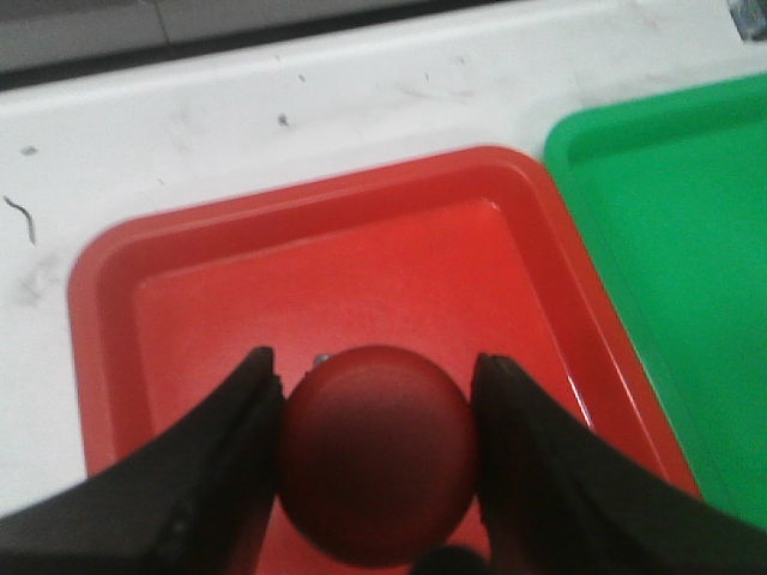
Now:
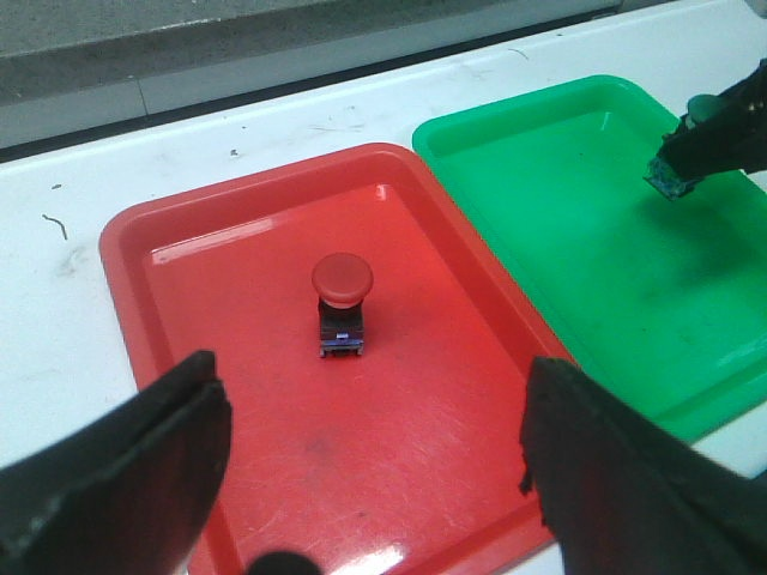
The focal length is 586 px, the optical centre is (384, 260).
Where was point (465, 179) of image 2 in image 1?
[610, 208]
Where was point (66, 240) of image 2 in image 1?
[33, 243]
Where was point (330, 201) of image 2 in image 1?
[408, 225]
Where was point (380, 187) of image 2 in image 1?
[483, 206]
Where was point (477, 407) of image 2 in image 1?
out of view
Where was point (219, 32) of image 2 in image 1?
out of view
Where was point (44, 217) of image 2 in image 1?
[6, 201]
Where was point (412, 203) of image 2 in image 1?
[528, 249]
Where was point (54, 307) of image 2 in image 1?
[7, 354]
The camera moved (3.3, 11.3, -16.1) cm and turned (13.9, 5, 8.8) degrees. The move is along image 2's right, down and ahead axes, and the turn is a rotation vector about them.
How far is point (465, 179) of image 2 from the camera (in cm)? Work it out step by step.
Match in image 1: (610, 208)
Lens distortion: small
With the camera's turn undone = (610, 208) rotated by (-13.9, -5, -8.8) degrees = (554, 321)
Disparity in y = 321 - 179 = 142 px
Pixels from centre = 321 - 260 = 61 px
Depth = (focal length * move down - pixels from centre * move ahead) / disparity = (586 * 11.3 - 61 * (-16.1)) / 142 = (6621.8 - (-982.1)) / 142 = 7603.9 / 142 = 53.5 cm
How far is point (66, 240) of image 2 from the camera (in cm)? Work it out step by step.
Match in image 1: (33, 243)
Lens distortion: small
With the camera's turn undone = (33, 243) rotated by (-13.9, -5, -8.8) degrees = (-42, 454)
Disparity in y = 454 - 240 = 214 px
Pixels from centre = 454 - 260 = 194 px
Depth = (focal length * move down - pixels from centre * move ahead) / disparity = (586 * 11.3 - 194 * (-16.1)) / 214 = (6621.8 - (-3123.4)) / 214 = 9745.2 / 214 = 45.5 cm
